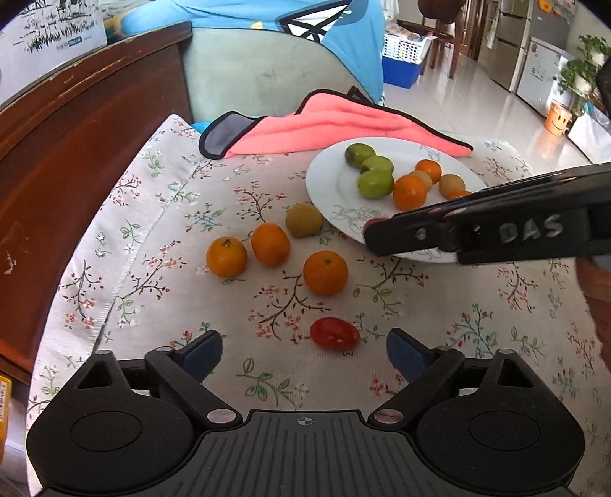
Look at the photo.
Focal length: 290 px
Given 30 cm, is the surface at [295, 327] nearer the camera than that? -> Yes
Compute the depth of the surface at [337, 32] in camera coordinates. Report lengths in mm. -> Around 303 mm.
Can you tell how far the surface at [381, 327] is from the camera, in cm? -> Maybe 19 cm.
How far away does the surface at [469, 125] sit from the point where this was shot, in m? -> 1.22 m, roughly.
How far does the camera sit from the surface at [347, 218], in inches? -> Its depth is about 9 in.
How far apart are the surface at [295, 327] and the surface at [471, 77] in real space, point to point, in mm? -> I'd say 3176 mm.
